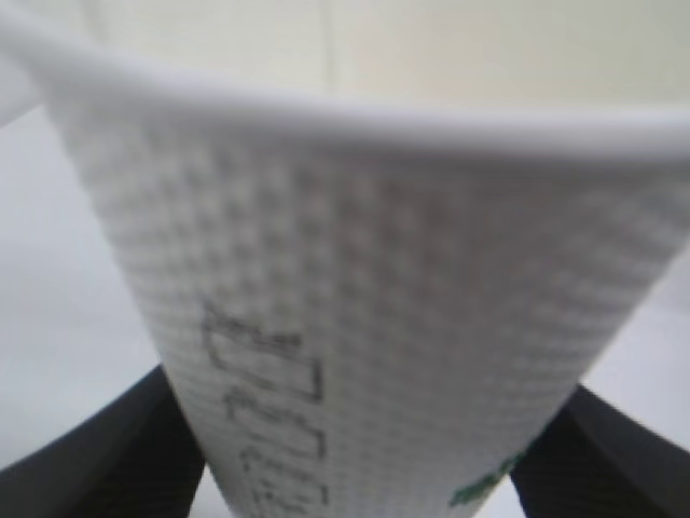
Q1. Estimate how far from the lens the spot at 687,365 is. Roughly is fine.
A1. Approx. 0.29 m

Q2. How far from the camera would you say the spot at 137,364 is? Roughly is fine.
A2. Approx. 0.28 m

Q3. Find the depth of the spot at 51,359. Roughly is fine.
A3. Approx. 0.28 m

Q4. how about the spot at 617,378, is it farther than 0.2 m from the camera
A4. Yes

Q5. Tell me how far into the scene the spot at 47,423 sits, measured from the camera. Roughly is fine.
A5. Approx. 0.25 m

Q6. How far is the spot at 66,315 from me, looking through this camera? Roughly is fine.
A6. Approx. 0.31 m

